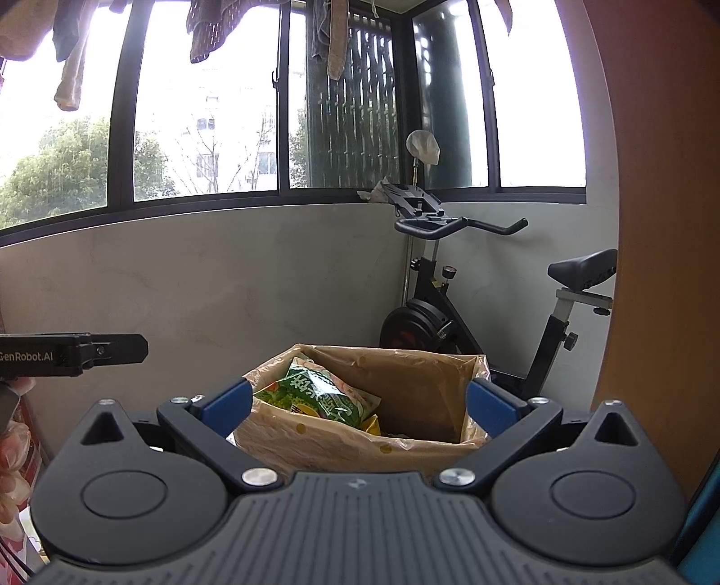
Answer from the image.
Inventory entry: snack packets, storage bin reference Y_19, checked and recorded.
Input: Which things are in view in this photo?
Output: The view includes a gripper, a brown container with a green packet in it, an exercise bike, windows, hanging laundry and part of another device marked GenRobot.AI.
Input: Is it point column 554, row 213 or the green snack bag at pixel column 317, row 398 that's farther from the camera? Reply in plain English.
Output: Point column 554, row 213 is further.
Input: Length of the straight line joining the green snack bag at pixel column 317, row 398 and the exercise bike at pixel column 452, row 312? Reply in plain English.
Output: Roughly 0.889 metres in a straight line.
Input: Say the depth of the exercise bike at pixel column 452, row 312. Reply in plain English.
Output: The camera is 1.206 metres from the exercise bike at pixel column 452, row 312.
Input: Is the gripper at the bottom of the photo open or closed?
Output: It is open.
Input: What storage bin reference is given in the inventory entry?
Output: The storage bin reference given in the entry is Y_19.
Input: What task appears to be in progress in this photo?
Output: The gripper appears to be placing packets into a container or taking them out of it.
